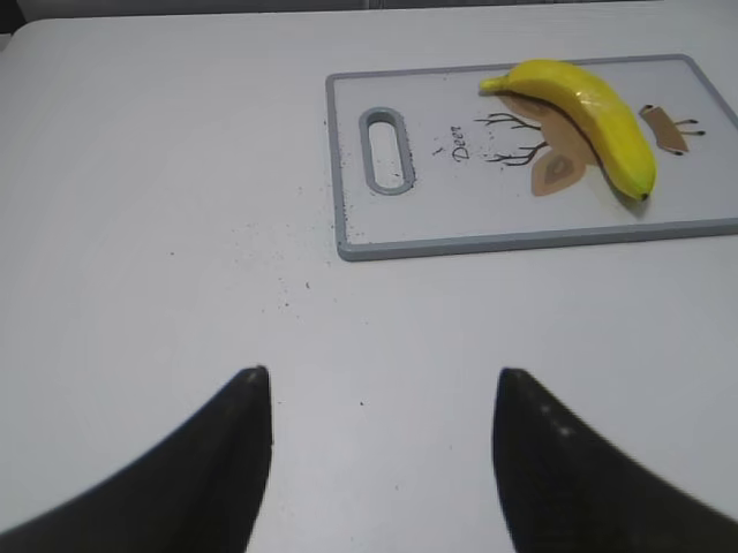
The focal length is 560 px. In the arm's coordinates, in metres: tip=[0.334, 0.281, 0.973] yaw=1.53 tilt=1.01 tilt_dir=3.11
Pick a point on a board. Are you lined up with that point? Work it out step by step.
Board: pixel (392, 237)
Going straight down, the gripper lands: below the image
Error right in the image ~ 0.008 m
Error up in the image ~ 0.221 m
Image right, in the arm's axes = (cos(yaw), sin(yaw)) = (cos(1.53), sin(1.53)) = (0.041, 0.999)
Image up, in the arm's axes = (-sin(yaw), cos(yaw)) = (-0.999, 0.041)
Move = error right * image right + error up * image up = 0.008 * (0.041, 0.999) + 0.221 * (-0.999, 0.041) = (-0.220, 0.017) m
Target = tip + move = (0.334, 0.281) + (-0.220, 0.017) = (0.114, 0.298) m
Distance to move = sqrt((-0.220)**2 + 0.017**2) = 0.221 m
Lined up (within 0.02 m)? 0.221 >= 0.02, so no
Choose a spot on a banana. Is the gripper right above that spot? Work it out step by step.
Banana: pixel (595, 115)
Going straight down, the gripper lands: below the image
Error right in the image ~ 0.171 m
Error up in the image ~ 0.322 m
Image right, in the arm's axes = (cos(yaw), sin(yaw)) = (cos(1.53), sin(1.53)) = (0.041, 0.999)
Image up, in the arm's axes = (-sin(yaw), cos(yaw)) = (-0.999, 0.041)
Move = error right * image right + error up * image up = 0.171 * (0.041, 0.999) + 0.322 * (-0.999, 0.041) = (-0.315, 0.184) m
Target = tip + move = (0.334, 0.281) + (-0.315, 0.184) = (0.019, 0.465) m
Distance to move = sqrt((-0.315)**2 + 0.184**2) = 0.365 m
Lined up (within 0.02 m)? 0.365 >= 0.02, so no
